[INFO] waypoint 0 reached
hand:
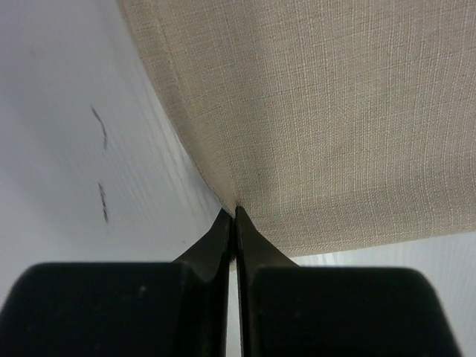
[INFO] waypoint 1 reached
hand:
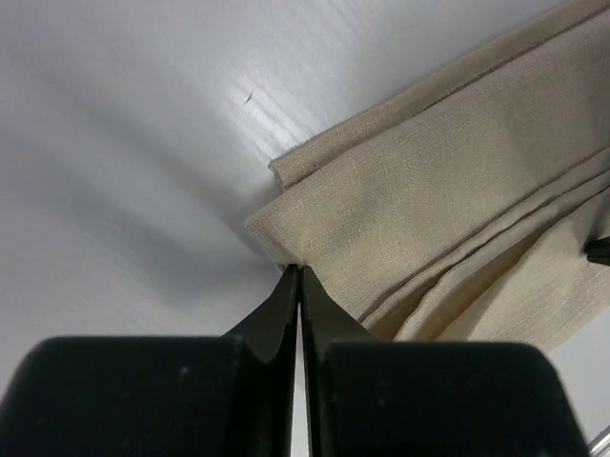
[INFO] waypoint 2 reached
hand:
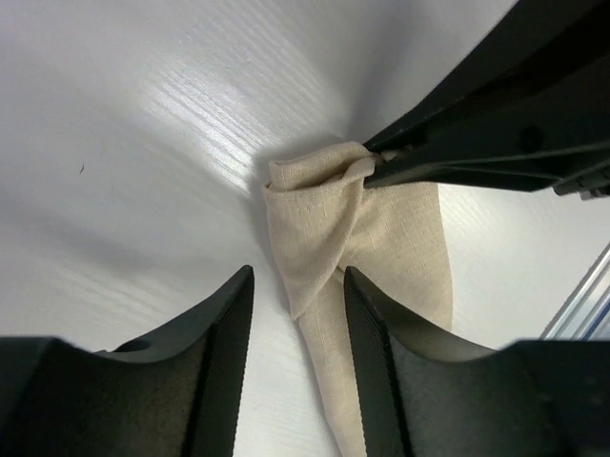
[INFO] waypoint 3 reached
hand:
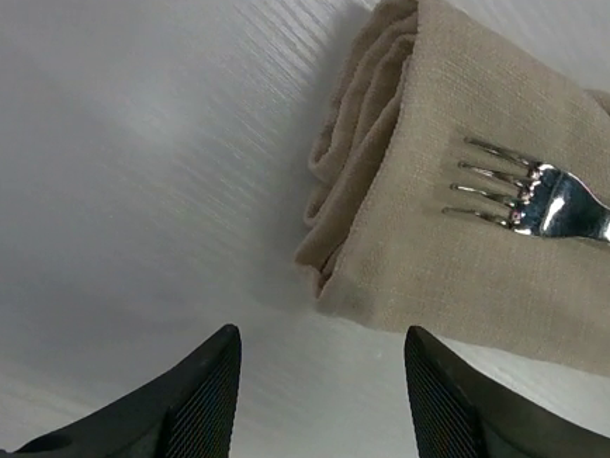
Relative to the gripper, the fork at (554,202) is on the right.
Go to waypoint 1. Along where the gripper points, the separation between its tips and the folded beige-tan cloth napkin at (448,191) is 32 millimeters.
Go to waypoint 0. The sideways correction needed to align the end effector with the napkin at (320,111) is 38 millimeters to the right.
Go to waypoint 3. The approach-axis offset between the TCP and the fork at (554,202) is 50 millimeters.
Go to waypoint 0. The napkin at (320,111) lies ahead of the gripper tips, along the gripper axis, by 21 millimeters.
